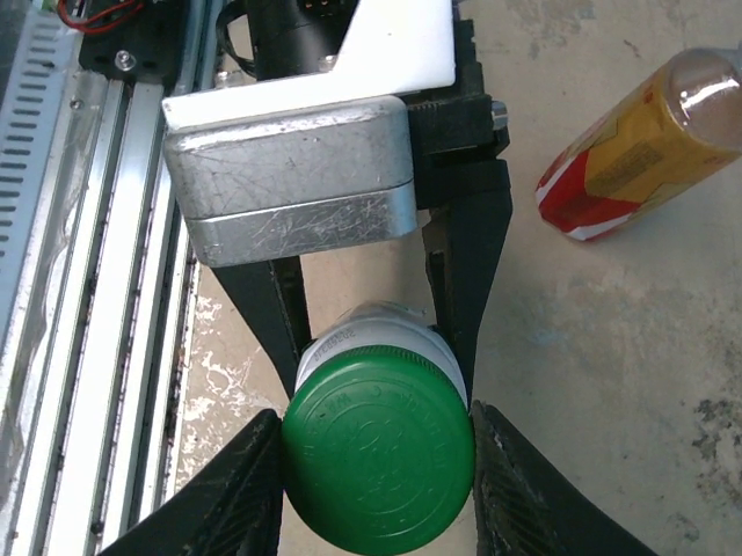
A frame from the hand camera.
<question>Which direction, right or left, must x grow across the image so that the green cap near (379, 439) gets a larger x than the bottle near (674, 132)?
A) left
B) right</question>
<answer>A</answer>
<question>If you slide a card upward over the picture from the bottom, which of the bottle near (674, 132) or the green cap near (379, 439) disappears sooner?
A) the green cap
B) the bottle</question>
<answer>A</answer>
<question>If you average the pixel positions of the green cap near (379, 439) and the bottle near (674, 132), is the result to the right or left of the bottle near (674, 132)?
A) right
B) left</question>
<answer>B</answer>
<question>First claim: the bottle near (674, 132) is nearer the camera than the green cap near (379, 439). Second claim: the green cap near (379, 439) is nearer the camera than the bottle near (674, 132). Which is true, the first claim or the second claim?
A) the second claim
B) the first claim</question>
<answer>A</answer>
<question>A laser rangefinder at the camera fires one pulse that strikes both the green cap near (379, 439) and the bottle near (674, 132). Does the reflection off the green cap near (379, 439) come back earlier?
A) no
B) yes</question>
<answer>B</answer>
